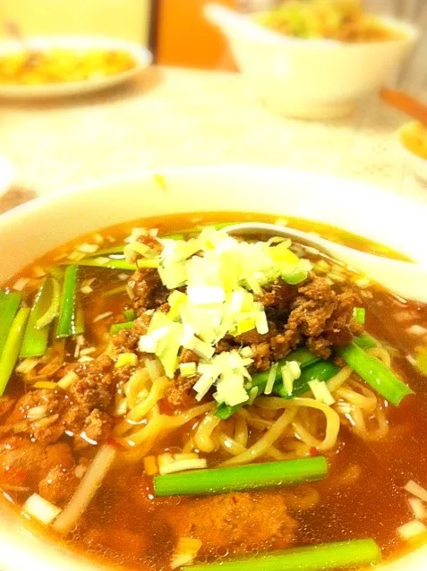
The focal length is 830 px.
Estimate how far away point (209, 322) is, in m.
0.457
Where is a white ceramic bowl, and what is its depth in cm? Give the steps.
Pixel: (311, 66)
Endpoints: (236, 61), (388, 73)
Apparent span = √((388 - 236)² + (73 - 61)²) = 152 px
Real span ≈ 15.0 cm
Distance = focal length · real span / apparent span = 830 · 15.0 / 152 = 81.9 cm
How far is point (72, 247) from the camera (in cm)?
58.5
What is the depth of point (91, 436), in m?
0.455
